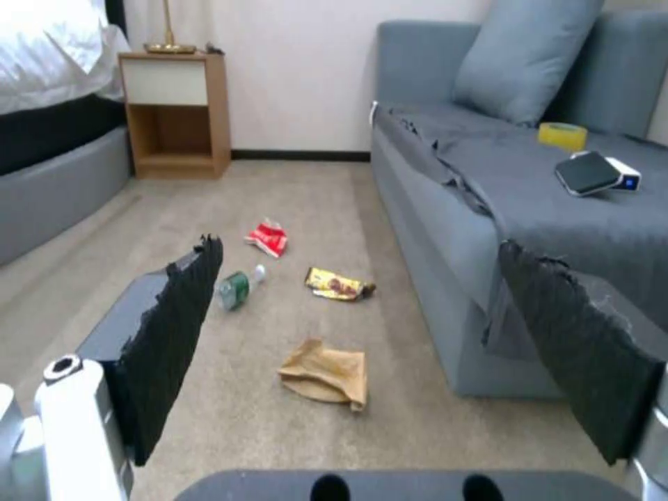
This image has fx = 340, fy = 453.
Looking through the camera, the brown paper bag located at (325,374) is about 67.9 cm away.
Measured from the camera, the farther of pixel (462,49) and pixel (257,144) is pixel (257,144).
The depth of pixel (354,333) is 84.7 cm.
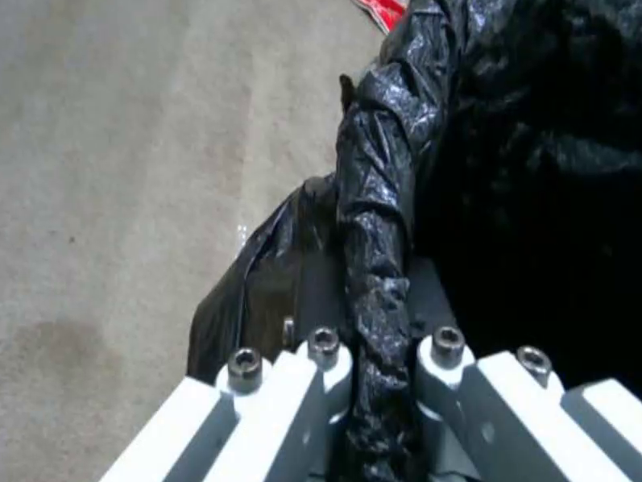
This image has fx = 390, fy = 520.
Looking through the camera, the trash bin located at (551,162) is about 17.8 cm away.
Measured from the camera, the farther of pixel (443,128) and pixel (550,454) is pixel (443,128).
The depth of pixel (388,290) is 9.7 cm.
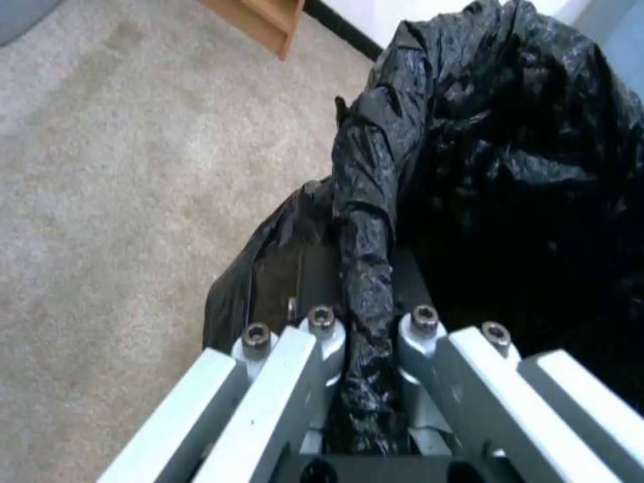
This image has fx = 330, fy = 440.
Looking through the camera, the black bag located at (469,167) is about 18.5 cm away.
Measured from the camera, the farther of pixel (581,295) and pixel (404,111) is pixel (581,295).
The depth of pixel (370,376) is 8.5 cm.
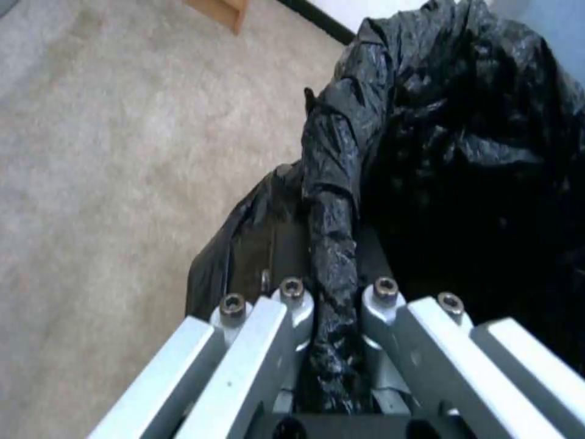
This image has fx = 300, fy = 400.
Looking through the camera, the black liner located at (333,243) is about 9.8 cm away.
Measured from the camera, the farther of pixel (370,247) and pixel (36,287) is pixel (36,287).
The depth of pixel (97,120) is 51.8 cm.
